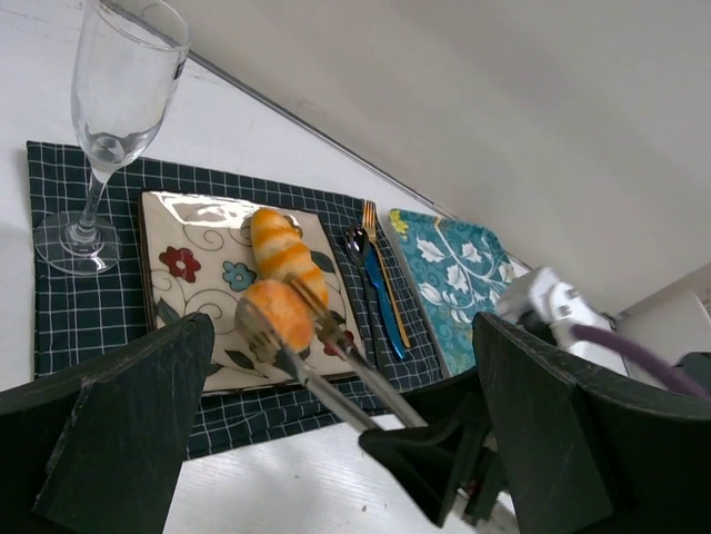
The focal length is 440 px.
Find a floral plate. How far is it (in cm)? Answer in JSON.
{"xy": [460, 269], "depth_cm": 67.9}
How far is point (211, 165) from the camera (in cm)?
50.5
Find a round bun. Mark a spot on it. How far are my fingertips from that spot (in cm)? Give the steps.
Where the fingertips would meet: pixel (341, 320), depth ~ 14.9 cm
Round bun: pixel (274, 299), depth ~ 34.9 cm
Forward = object depth - fingertip depth = 34.9 - 14.9 = 20.0 cm
Right of the fingertips ~ -6.1 cm
Down from the fingertips ~ 0.5 cm
Straight-line distance = sqrt(forward**2 + right**2 + down**2) = sqrt(20.0**2 + (-6.1)**2 + 0.5**2) = 20.9 cm
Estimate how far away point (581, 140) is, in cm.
66.8
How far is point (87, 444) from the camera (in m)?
0.080
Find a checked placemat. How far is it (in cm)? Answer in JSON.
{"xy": [90, 316], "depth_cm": 34.0}
